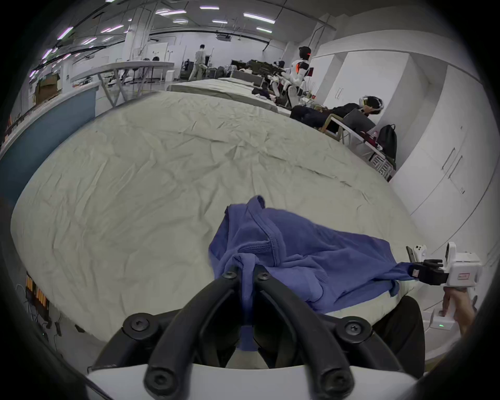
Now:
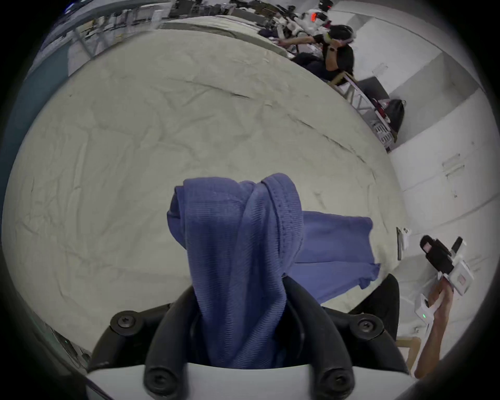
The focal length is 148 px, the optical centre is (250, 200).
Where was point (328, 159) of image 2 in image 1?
[301, 183]
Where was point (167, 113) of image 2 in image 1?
[160, 151]
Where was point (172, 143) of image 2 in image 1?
[159, 169]
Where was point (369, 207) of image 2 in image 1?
[360, 225]
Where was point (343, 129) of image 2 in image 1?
[324, 161]
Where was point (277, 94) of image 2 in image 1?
[253, 139]
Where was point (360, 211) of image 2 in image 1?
[347, 228]
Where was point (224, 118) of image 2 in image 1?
[201, 156]
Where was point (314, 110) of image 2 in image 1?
[290, 148]
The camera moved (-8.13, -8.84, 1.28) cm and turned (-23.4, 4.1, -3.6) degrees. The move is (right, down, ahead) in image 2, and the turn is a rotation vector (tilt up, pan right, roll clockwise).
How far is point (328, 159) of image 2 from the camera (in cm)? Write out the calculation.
Same point in image 1: (301, 183)
Lens distortion: too large to triangulate
Depth ≈ 34.7 cm
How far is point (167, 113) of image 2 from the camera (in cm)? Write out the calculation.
Same point in image 1: (160, 151)
Lens distortion: too large to triangulate
Depth ≈ 20.0 cm
